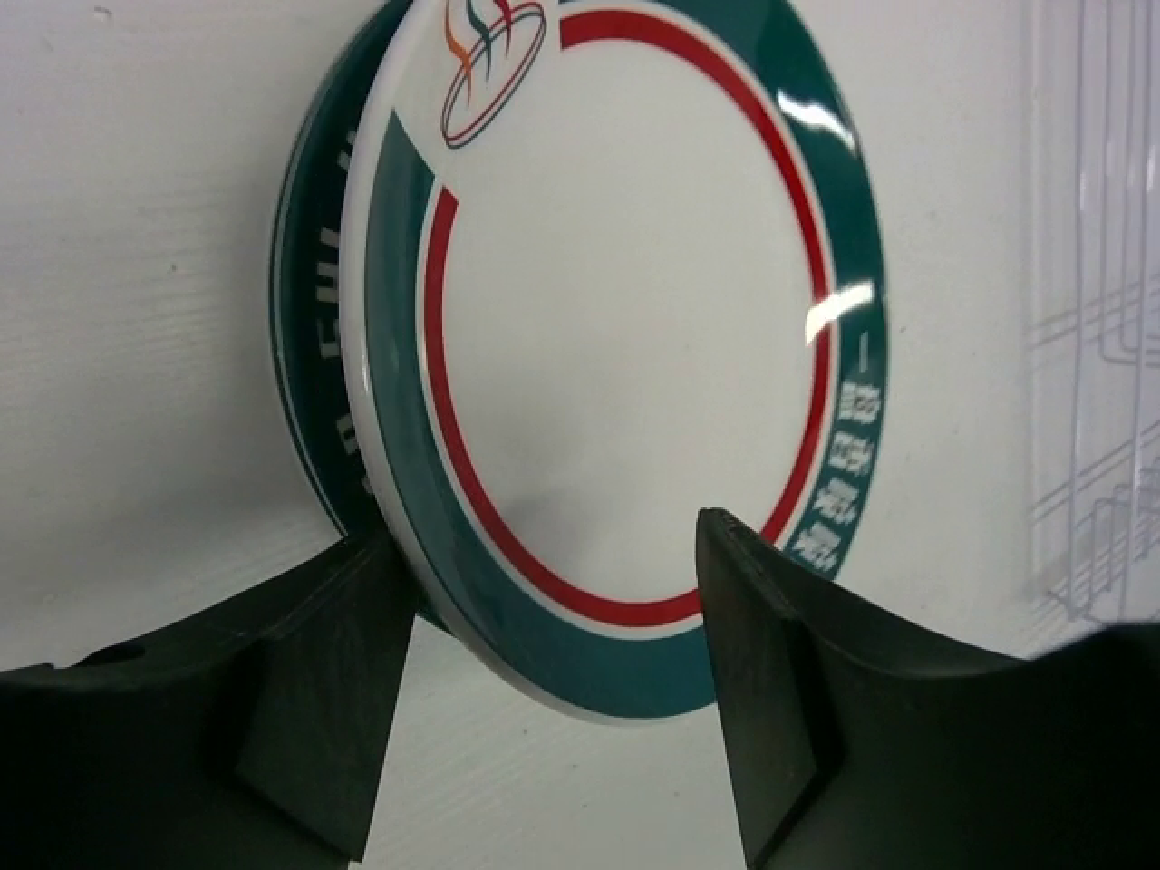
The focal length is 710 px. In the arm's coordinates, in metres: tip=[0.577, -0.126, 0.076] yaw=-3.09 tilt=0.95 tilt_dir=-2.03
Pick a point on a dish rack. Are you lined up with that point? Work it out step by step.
Dish rack: at (1093, 336)
Going straight down, the gripper lands at: (470, 494)
Offset right in the image ≈ 0.429 m
Offset up in the image ≈ 0.052 m
Image right, in the arm's axes = (cos(yaw), sin(yaw)) = (cos(-3.09), sin(-3.09)) = (-0.999, -0.052)
Image up, in the arm's axes = (-sin(yaw), cos(yaw)) = (0.052, -0.999)
Move = offset right × image right + offset up × image up = 0.429 × (-0.999, -0.052) + 0.052 × (0.052, -0.999) = (-0.426, -0.074) m
New position = tip + move = (0.577, -0.126) + (-0.426, -0.074) = (0.151, -0.200) m
Distance to move = √((-0.426)² + (-0.074)²) = 0.432 m
Lined up (within 0.02 m)? 0.432 ≥ 0.02, so no
